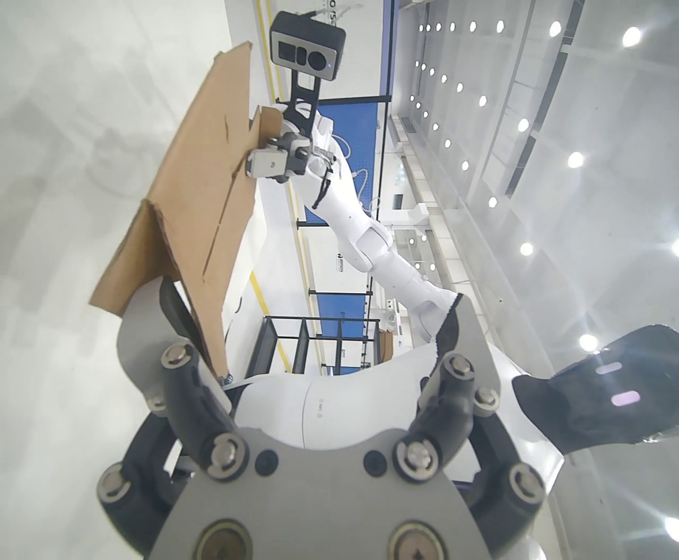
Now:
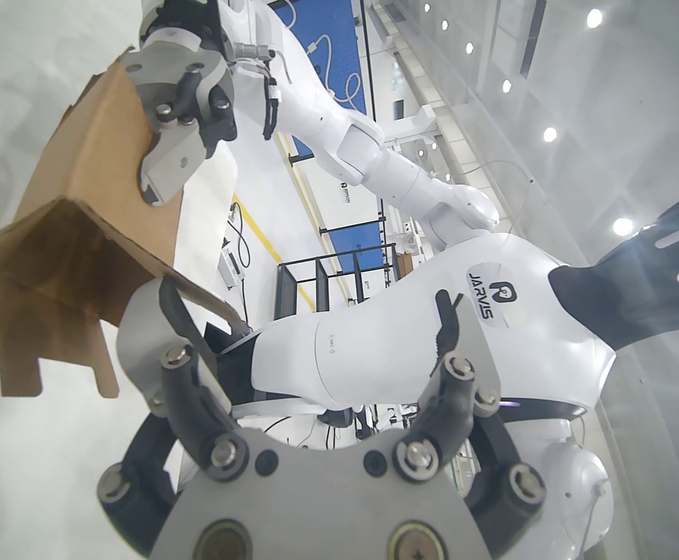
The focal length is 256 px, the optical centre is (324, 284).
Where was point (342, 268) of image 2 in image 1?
[323, 332]
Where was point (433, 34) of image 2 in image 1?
[437, 149]
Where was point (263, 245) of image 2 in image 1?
[255, 294]
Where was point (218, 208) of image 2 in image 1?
[244, 265]
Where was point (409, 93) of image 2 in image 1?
[409, 190]
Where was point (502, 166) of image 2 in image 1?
[482, 267]
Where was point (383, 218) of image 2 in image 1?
[370, 293]
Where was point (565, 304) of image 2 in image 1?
[523, 407]
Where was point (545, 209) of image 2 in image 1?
[518, 312]
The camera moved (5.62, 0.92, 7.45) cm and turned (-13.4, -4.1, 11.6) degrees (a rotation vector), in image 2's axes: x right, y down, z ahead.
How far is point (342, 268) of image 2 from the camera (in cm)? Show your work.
Match in image 1: (323, 332)
Lens distortion: small
With the camera's turn undone = (323, 332) rotated by (13.4, 4.1, -11.6) degrees = (345, 269)
Disparity in x = 345 - 342 = 3 px, too small to triangulate
Depth: about 395.8 cm
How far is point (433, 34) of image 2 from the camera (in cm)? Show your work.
Match in image 1: (437, 149)
Lens distortion: too large to triangulate
Depth: about 467.6 cm
